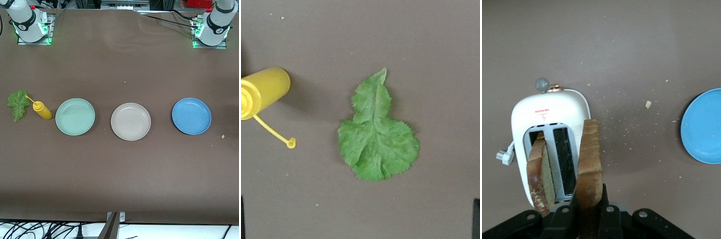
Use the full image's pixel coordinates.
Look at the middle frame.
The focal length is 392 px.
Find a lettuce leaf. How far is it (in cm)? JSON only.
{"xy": [378, 134], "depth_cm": 58.5}
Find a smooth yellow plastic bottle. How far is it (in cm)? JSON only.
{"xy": [256, 94], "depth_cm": 44.8}
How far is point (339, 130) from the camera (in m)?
0.585
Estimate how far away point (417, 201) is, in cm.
61.1
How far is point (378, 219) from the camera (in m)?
0.616
